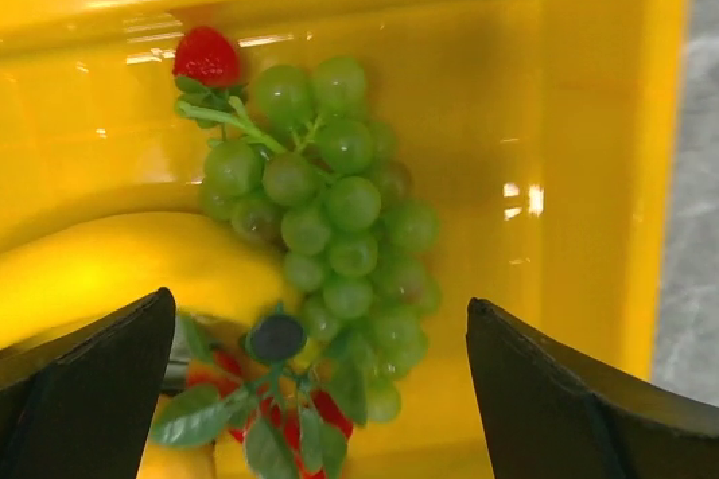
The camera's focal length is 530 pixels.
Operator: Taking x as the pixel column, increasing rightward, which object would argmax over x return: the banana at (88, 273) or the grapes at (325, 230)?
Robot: The grapes.
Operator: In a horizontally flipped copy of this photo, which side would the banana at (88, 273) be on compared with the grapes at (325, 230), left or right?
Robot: Right.
